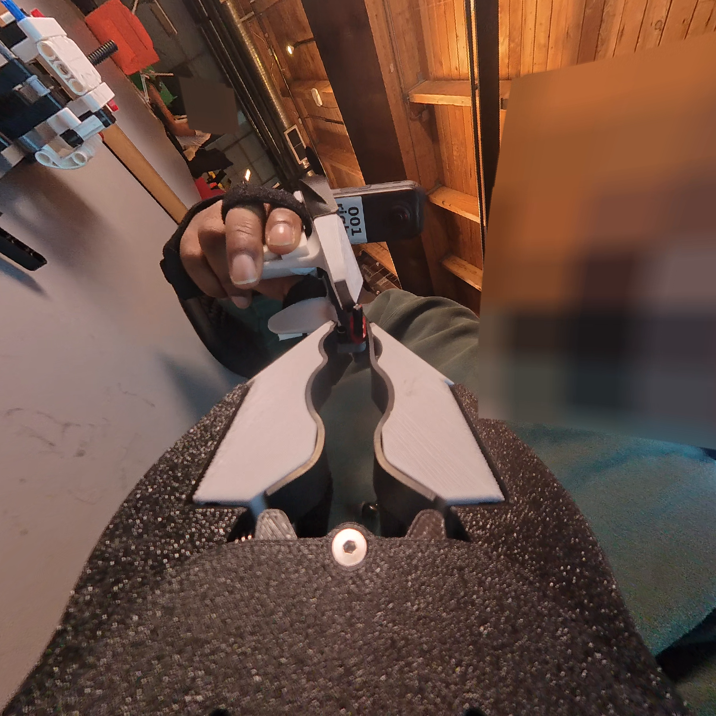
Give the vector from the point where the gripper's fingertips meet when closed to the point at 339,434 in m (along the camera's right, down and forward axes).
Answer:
(-0.019, 0.094, 0.162)

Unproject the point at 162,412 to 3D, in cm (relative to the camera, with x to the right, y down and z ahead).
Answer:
(-12.6, 3.5, 19.3)

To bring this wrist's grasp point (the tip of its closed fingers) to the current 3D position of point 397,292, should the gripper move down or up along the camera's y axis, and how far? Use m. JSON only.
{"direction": "up", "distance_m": 0.083}

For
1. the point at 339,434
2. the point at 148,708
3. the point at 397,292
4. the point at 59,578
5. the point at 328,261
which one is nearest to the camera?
the point at 148,708

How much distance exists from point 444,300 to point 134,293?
0.37m

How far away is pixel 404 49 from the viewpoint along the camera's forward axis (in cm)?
324.0

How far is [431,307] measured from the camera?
42.4 cm

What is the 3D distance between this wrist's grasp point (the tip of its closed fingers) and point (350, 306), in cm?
1.8

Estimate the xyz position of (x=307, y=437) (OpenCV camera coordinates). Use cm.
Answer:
(-1.3, 2.1, 7.8)

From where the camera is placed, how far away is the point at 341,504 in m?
0.27

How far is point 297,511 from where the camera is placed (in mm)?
71

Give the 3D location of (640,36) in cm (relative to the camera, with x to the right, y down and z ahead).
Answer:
(174.0, -197.9, 185.0)

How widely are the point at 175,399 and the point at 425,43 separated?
4.63m

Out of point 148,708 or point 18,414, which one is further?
point 18,414

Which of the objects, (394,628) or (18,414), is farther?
(18,414)

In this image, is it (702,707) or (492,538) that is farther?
(702,707)

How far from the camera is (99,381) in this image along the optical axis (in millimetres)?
162

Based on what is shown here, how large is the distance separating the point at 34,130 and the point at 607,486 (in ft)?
1.50

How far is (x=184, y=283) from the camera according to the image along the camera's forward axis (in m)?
0.22

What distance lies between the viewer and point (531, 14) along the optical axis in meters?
2.29

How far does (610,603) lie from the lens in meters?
0.05

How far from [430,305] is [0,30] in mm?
409

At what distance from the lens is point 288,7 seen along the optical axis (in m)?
4.23

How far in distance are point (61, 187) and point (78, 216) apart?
35 millimetres

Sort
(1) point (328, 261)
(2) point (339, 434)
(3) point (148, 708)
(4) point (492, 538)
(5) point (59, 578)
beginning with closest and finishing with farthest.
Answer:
(3) point (148, 708), (4) point (492, 538), (5) point (59, 578), (1) point (328, 261), (2) point (339, 434)

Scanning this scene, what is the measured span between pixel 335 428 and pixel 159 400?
169mm

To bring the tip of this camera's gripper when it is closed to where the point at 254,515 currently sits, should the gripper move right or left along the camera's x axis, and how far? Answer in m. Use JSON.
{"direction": "left", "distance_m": 0.022}
